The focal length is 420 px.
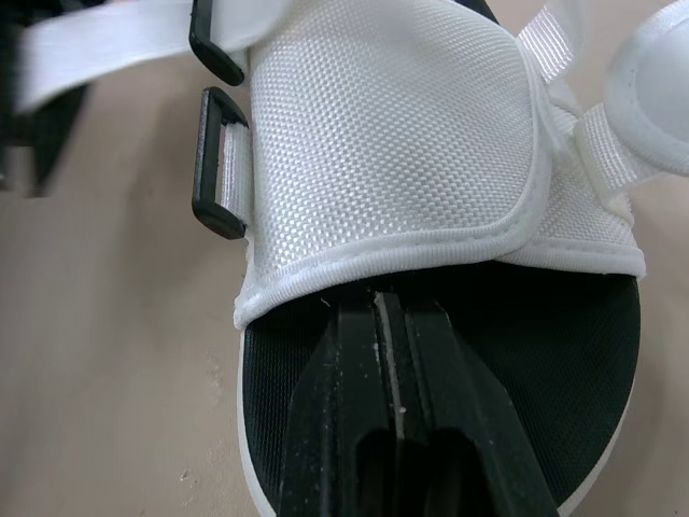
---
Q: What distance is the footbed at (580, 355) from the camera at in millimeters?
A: 103 mm
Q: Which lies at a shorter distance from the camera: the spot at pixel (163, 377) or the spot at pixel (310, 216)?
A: the spot at pixel (310, 216)
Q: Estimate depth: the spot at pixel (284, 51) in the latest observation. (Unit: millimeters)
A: 101 mm
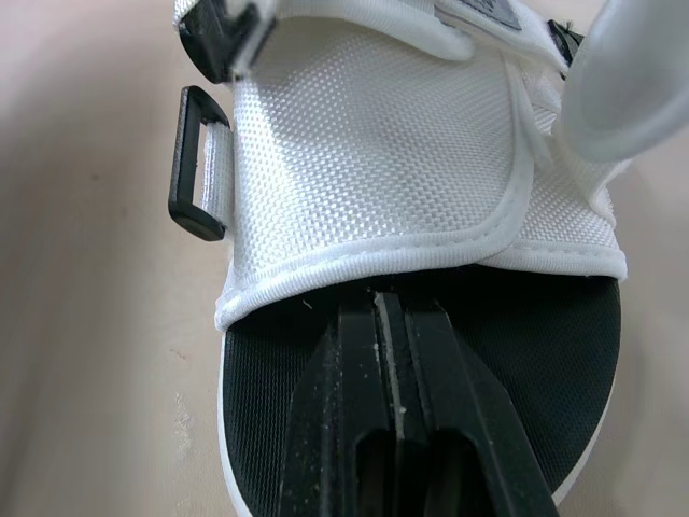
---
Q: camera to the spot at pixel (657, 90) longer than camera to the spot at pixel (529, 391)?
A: no
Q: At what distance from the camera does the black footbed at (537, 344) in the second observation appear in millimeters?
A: 107 mm
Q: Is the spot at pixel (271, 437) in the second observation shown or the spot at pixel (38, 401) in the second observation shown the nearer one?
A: the spot at pixel (271, 437) in the second observation shown
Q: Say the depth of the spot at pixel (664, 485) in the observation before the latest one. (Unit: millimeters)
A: 95 mm
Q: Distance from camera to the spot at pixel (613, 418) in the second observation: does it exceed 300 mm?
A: no
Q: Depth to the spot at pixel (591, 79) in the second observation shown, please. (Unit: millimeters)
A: 86 mm
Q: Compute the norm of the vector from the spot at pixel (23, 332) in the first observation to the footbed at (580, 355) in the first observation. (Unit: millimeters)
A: 163 mm
